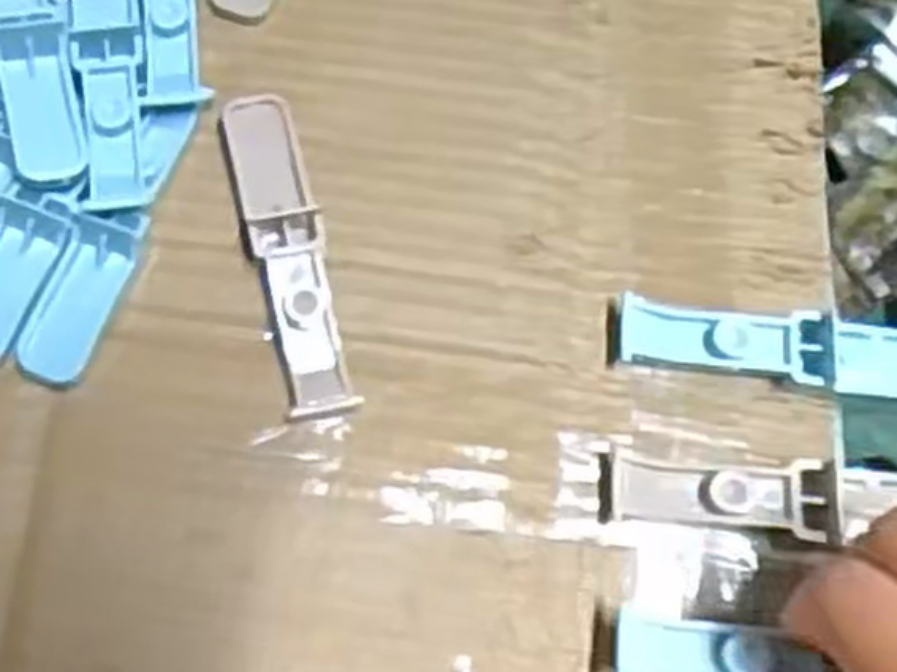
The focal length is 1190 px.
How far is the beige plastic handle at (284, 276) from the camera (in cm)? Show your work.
Opposite edges: (252, 95), (322, 417)
Physical size ≈ 9.5 cm
Size in pixels = sqrt((322 - 252)^2 + (417 - 95)^2) = 330 px
Depth = focal length * physical size / size in pixels = 1190 * 9.5 / 330 = 34.3 cm
